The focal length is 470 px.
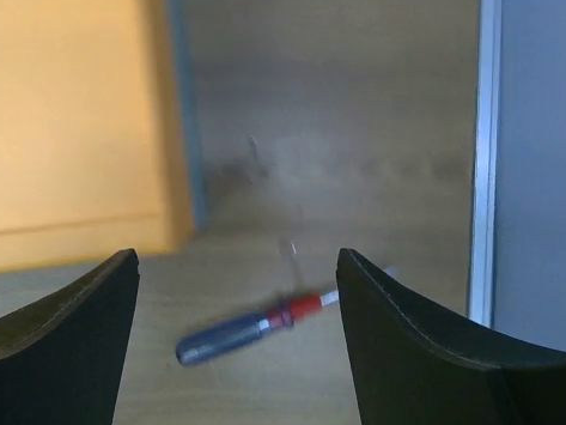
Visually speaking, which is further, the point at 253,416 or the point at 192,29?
the point at 253,416

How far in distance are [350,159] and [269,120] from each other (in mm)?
62

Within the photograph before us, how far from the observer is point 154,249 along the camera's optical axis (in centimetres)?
17.7

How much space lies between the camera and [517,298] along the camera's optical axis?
33.7cm

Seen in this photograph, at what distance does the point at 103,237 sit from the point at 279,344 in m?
0.191

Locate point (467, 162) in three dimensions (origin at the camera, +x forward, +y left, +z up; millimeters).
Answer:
(337, -129, 36)

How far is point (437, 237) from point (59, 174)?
25.6 centimetres

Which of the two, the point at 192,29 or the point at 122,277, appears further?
the point at 192,29

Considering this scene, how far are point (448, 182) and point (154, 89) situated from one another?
0.760 ft

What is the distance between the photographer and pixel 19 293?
0.319m

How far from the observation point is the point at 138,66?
0.576 ft

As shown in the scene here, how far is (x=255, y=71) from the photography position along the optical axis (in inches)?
12.63

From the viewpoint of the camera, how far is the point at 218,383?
334 millimetres

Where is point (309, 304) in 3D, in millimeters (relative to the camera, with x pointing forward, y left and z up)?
(332, -18, -64)

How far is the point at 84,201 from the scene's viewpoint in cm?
17.7

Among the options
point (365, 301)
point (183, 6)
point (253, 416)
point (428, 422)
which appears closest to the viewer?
point (428, 422)

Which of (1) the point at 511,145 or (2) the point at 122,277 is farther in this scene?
(1) the point at 511,145

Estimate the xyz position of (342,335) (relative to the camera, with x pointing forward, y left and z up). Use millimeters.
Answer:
(339, -42, -87)

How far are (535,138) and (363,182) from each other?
119 mm

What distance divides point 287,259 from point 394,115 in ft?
0.409

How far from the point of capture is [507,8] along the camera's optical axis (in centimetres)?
33.1

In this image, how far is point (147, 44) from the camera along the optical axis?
0.575 ft

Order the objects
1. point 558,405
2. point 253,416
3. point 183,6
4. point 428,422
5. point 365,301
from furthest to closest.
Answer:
point 253,416
point 183,6
point 365,301
point 428,422
point 558,405
